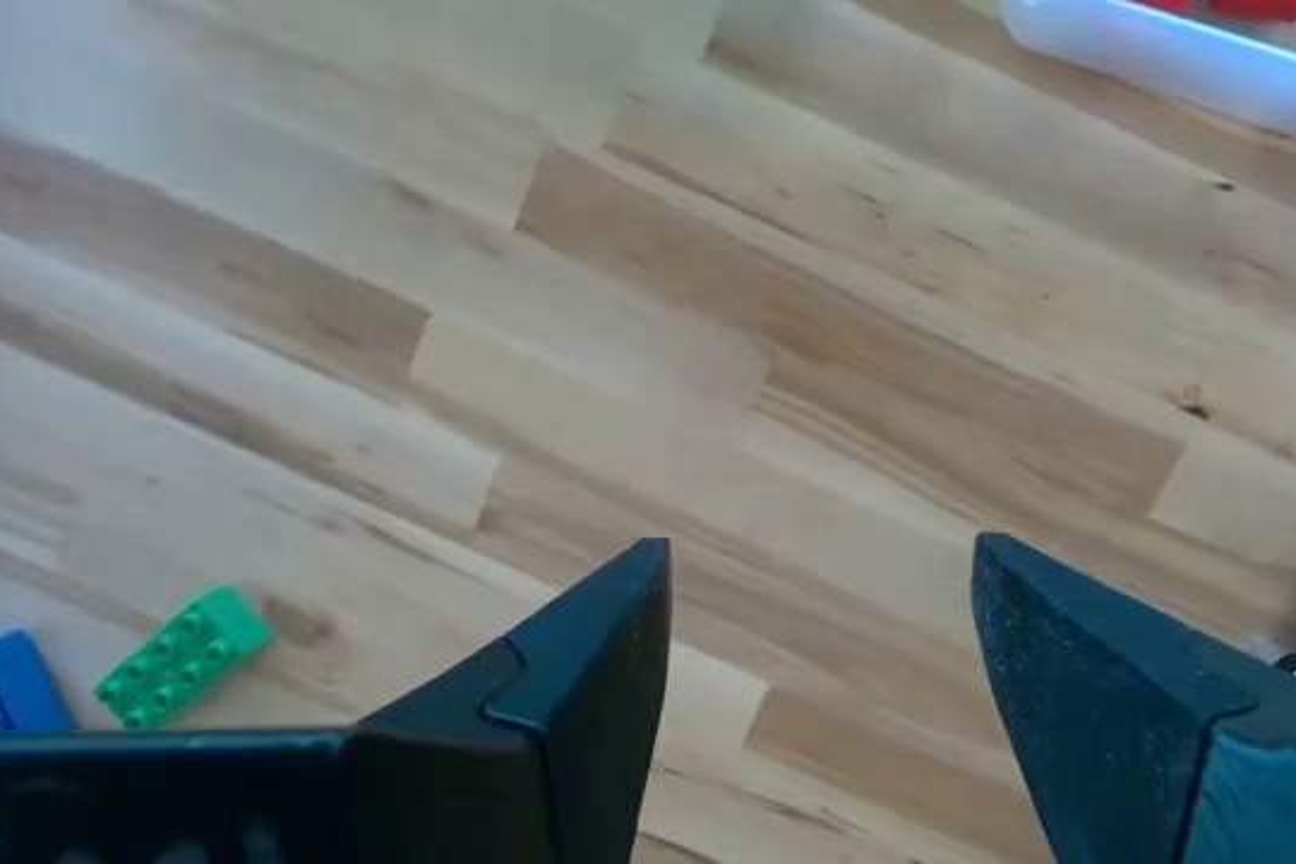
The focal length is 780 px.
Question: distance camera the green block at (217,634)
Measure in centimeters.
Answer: It's 32.6 cm away.

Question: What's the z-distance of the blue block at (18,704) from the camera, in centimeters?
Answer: That's 33.5 cm.

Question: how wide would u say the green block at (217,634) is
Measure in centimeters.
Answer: The green block at (217,634): about 3.3 cm.

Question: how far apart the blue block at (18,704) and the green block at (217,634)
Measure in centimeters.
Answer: It comes to 9.9 cm.

